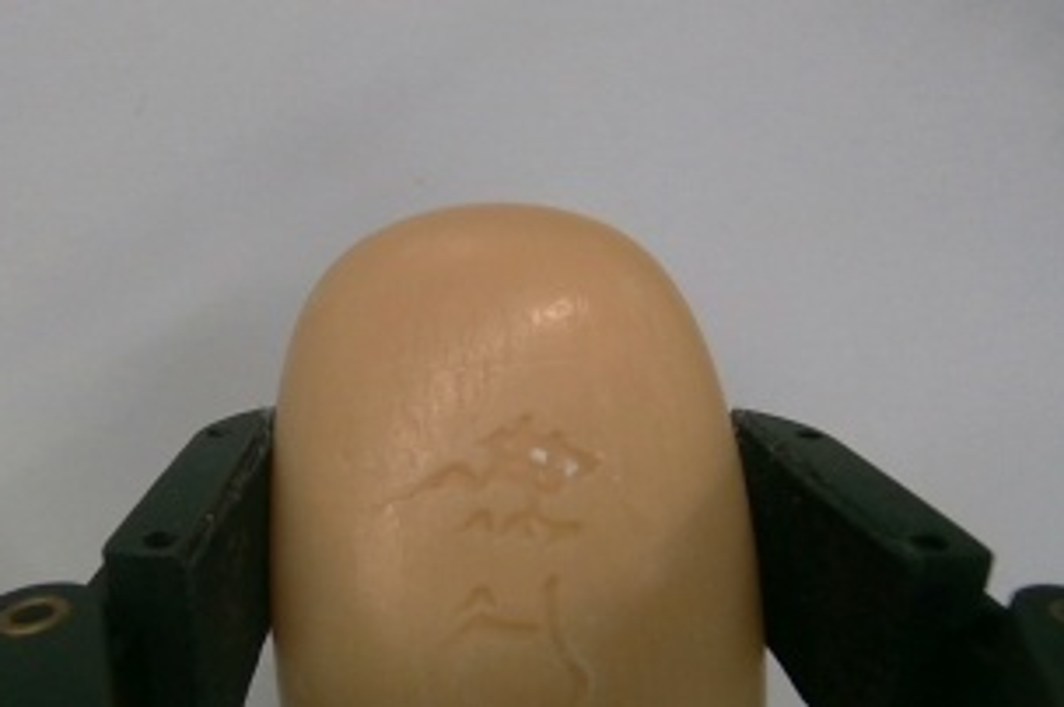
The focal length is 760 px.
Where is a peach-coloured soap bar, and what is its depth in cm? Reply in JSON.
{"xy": [519, 635], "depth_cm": 7.3}
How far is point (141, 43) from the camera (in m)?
0.216
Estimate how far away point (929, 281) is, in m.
0.189
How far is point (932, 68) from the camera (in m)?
0.214
